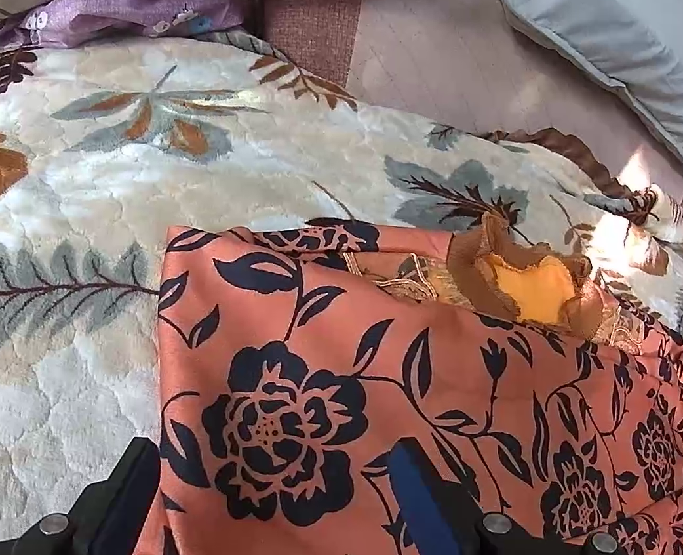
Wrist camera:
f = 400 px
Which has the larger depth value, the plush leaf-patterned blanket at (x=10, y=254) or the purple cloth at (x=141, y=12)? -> The purple cloth.
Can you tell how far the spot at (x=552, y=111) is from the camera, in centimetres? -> 43.4 centimetres.
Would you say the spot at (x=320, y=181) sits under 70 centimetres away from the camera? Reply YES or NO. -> YES.
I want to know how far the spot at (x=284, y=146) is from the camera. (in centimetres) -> 29.9 centimetres.
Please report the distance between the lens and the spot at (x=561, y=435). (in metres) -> 0.196 metres.
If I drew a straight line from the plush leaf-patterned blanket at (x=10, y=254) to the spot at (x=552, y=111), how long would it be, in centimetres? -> 56.3 centimetres.
